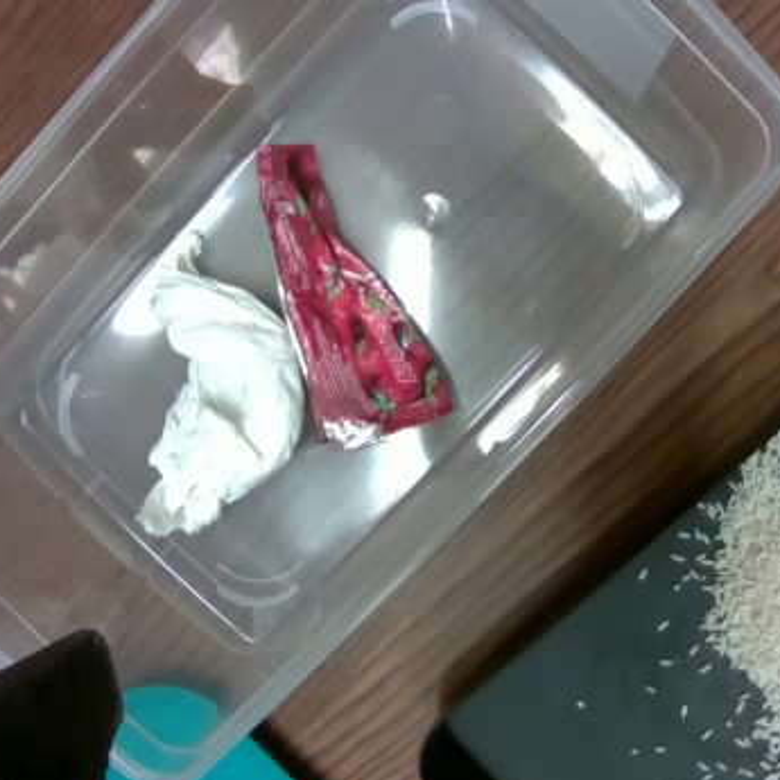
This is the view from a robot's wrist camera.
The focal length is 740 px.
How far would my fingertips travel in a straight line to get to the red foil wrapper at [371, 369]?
22.9 cm
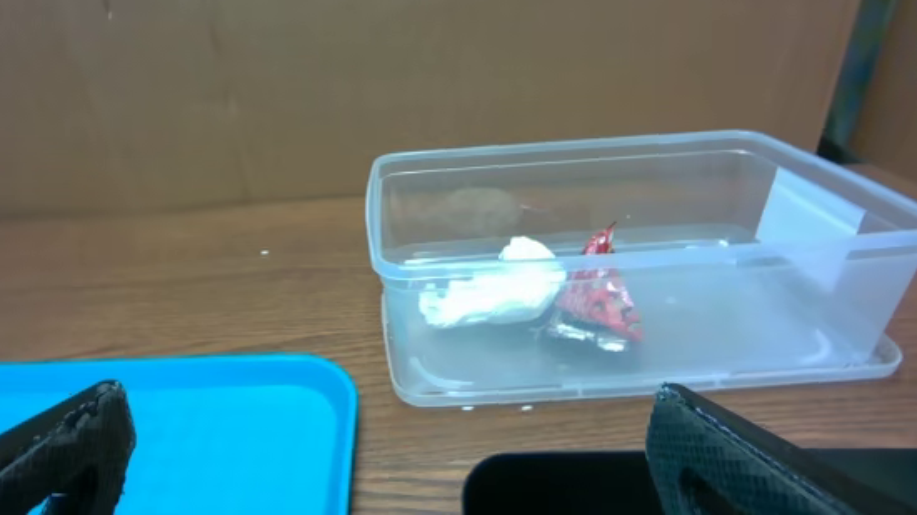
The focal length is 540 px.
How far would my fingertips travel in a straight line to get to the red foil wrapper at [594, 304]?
23.2 cm
